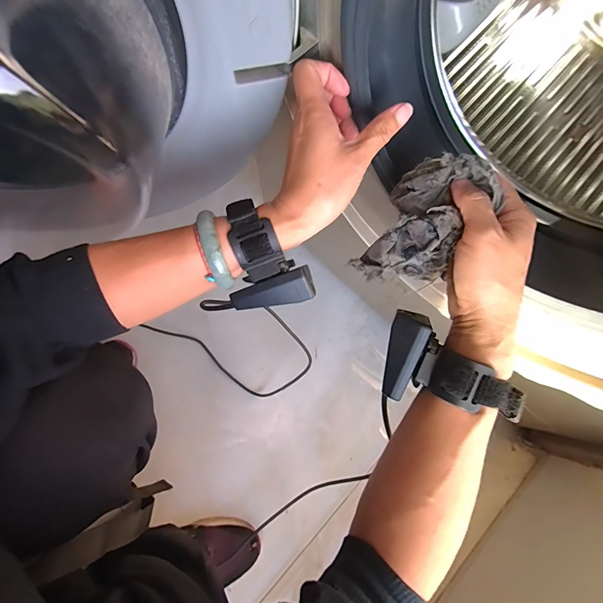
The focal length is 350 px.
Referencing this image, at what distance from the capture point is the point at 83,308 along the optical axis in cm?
24.8

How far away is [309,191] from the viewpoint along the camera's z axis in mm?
262

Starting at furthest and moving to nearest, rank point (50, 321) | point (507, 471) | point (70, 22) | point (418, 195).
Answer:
1. point (507, 471)
2. point (418, 195)
3. point (50, 321)
4. point (70, 22)

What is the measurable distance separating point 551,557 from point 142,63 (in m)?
0.672

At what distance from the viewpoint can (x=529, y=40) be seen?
0.458m

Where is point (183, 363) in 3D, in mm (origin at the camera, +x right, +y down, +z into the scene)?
(-204, 107, 605)

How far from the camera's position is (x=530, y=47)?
0.460 m

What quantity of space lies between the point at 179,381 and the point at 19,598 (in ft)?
1.330

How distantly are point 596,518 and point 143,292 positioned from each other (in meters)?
0.592

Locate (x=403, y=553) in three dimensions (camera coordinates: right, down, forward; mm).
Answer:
(69, 170, 237)

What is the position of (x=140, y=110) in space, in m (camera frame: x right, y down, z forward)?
(-0.104, -0.123, 0.228)

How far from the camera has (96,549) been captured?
15.69 inches

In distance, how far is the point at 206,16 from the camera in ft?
0.742

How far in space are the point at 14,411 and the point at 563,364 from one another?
1.538 feet

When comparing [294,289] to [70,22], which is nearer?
[70,22]

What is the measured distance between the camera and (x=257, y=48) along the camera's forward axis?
0.836ft

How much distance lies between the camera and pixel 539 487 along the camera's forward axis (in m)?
0.549

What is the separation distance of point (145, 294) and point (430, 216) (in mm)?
221

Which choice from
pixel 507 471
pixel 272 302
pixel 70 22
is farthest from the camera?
pixel 507 471

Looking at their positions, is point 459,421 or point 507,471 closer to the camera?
point 459,421

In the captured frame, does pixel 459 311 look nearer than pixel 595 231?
Yes

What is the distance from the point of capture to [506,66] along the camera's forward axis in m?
0.452

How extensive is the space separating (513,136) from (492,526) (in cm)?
58.8
